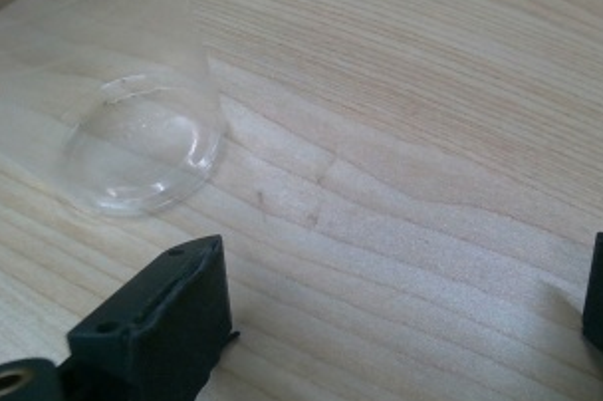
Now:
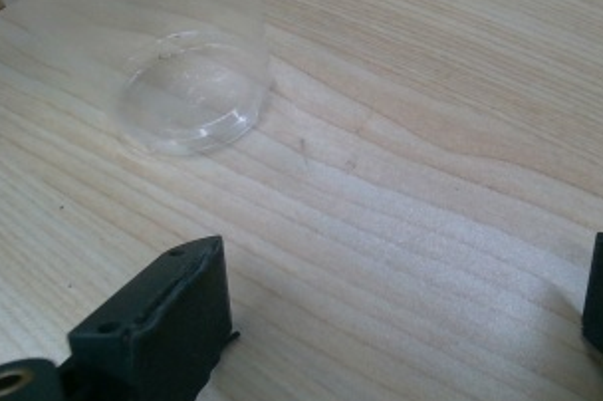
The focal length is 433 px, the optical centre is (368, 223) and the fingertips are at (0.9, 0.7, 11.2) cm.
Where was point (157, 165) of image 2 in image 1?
[102, 229]
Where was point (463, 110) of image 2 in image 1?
[431, 151]
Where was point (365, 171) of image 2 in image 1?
[329, 226]
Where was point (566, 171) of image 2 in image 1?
[543, 216]
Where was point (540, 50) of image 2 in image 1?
[510, 80]
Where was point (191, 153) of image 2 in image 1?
[140, 214]
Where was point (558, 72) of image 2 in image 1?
[530, 104]
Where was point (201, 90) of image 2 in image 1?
[150, 139]
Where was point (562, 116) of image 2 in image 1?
[536, 153]
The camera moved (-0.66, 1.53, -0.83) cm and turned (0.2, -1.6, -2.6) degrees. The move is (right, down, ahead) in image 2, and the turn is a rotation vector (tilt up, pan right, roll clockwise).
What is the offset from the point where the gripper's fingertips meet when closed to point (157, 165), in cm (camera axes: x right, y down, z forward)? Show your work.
Match in image 1: (102, 229)
Lens distortion: small
Corrected for the turn = (102, 229) rotated by (-0.2, 1.6, 2.6) degrees = (118, 219)
Disparity in y = 219 − 165 = 54 px
Pixels from centre = 219 − 223 = -4 px
Depth = (focal length × move down − pixels from centre × move ahead) ÷ disparity = (433 × 1.53 − (-4) × (-0.83)) ÷ 54 = (662.49 − 3.32) ÷ 54 = 659.17 ÷ 54 = 12.2 cm
Right of the camera = (x − centre x) × depth ÷ focal length = (157 − 368) × 12.2 ÷ 433 = -5.9 cm
Down from the camera = (y − centre y) × depth ÷ focal length = (165 − 223) × 12.2 ÷ 433 = -1.6 cm
From the fingertips = (right, down, depth) − fingertips = (-5.9, -1.6, 12.2) − (0.9, 0.7, 11.2) = (-6.8, -2.3, 1.0) cm
Between the fingers? no
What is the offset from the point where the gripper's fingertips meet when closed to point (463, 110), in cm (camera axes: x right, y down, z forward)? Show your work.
Match in image 1: (431, 151)
Lens distortion: small
Corrected for the turn = (431, 151) rotated by (-0.2, 1.6, 2.6) degrees = (447, 155)
Disparity in y = 155 − 110 = 45 px
Pixels from centre = 155 − 223 = -68 px
Depth = (focal length × move down − pixels from centre × move ahead) ÷ disparity = (433 × 1.53 − (-68) × (-0.83)) ÷ 45 = (662.49 − 56.44) ÷ 45 = 606.05 ÷ 45 = 13.5 cm
Right of the camera = (x − centre x) × depth ÷ focal length = (463 − 368) × 13.5 ÷ 433 = 3.0 cm
Down from the camera = (y − centre y) × depth ÷ focal length = (110 − 223) × 13.5 ÷ 433 = -3.5 cm
From the fingertips = (right, down, depth) − fingertips = (3.0, -3.5, 13.5) − (0.9, 0.7, 11.2) = (2.1, -4.2, 2.3) cm
Between the fingers? no
